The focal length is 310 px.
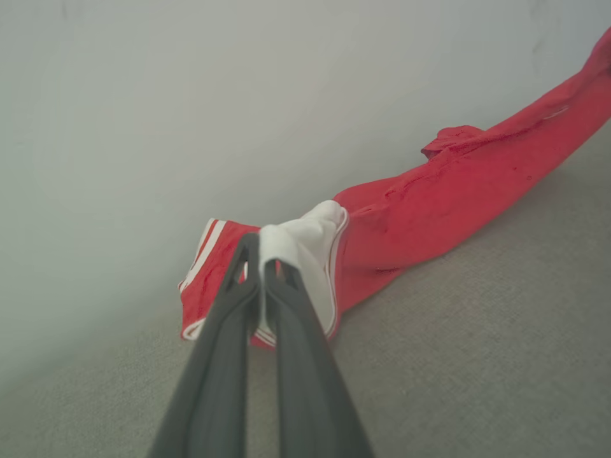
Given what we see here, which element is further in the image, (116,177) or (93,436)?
(116,177)

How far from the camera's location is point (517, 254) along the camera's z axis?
26.4 centimetres

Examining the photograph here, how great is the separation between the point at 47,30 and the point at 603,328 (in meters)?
0.512

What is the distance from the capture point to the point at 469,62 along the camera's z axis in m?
0.497

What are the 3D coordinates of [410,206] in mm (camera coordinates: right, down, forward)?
(95, -21, 291)

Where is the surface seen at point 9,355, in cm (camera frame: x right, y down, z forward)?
(-39.6, 17.2, 37.2)

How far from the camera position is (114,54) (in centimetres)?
29.8

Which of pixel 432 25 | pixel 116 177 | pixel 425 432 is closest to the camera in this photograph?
pixel 425 432

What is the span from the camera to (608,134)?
381 millimetres

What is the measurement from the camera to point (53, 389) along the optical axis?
0.241 m

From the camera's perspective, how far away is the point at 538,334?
8.26 inches

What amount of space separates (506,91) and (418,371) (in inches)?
22.37

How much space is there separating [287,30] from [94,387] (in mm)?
414

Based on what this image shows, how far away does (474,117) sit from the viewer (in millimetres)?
562

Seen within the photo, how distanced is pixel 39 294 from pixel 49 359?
152 millimetres

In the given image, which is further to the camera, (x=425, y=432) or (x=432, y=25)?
(x=432, y=25)

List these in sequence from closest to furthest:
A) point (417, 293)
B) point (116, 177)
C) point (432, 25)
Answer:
point (417, 293), point (116, 177), point (432, 25)

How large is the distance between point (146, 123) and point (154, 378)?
0.906 ft

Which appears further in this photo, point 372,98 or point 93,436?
point 372,98

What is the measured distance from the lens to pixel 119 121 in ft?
1.090

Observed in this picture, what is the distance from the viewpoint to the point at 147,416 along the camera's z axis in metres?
0.209

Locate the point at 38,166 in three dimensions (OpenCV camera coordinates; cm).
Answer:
(-30.4, -7.1, 31.9)

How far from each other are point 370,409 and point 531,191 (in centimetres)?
27.2
